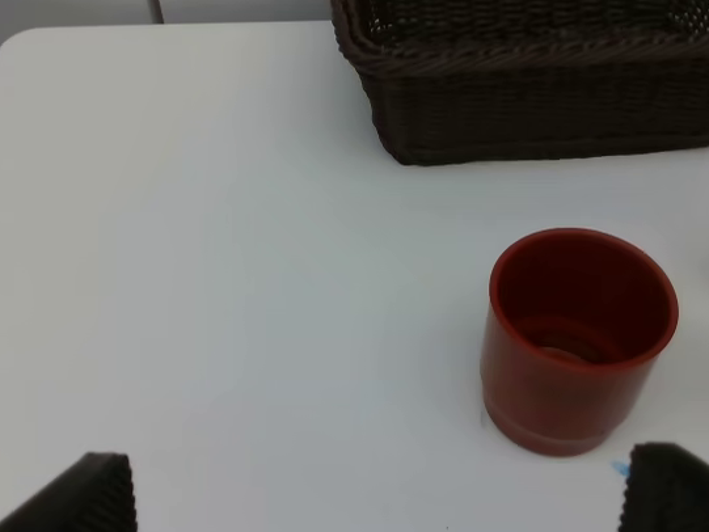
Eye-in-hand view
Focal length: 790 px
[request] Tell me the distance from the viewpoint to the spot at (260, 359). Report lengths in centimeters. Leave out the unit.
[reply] 45.2
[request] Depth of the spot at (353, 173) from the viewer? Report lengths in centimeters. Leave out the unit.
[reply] 55.4
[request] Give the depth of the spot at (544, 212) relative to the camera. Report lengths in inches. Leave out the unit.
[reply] 21.1
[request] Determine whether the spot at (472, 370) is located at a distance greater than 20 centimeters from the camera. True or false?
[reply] true
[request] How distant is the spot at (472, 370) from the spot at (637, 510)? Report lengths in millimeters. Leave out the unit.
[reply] 337
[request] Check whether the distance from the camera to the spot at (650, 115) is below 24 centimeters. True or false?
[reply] false
